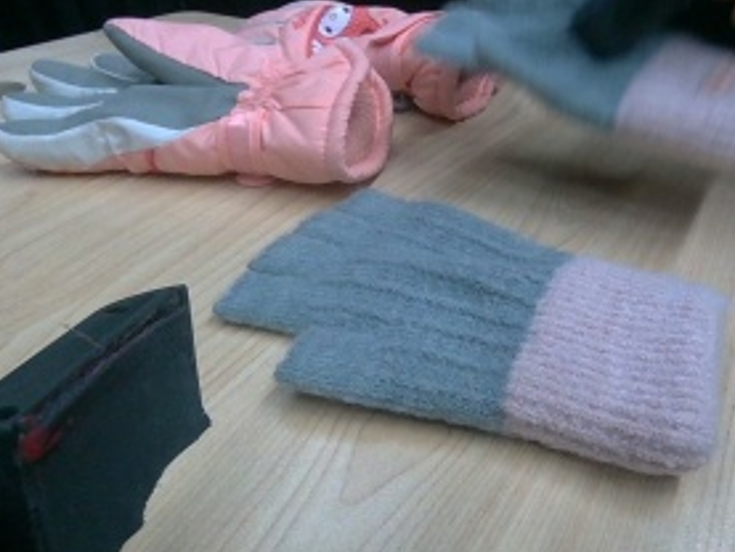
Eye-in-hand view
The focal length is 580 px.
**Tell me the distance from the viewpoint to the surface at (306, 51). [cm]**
approx. 34.9 centimetres

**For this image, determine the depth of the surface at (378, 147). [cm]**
approx. 28.3 centimetres

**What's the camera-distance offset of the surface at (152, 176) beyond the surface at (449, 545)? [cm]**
approx. 16.3 centimetres

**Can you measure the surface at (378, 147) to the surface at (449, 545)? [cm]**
approx. 19.8 centimetres

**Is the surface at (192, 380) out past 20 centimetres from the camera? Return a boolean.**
false

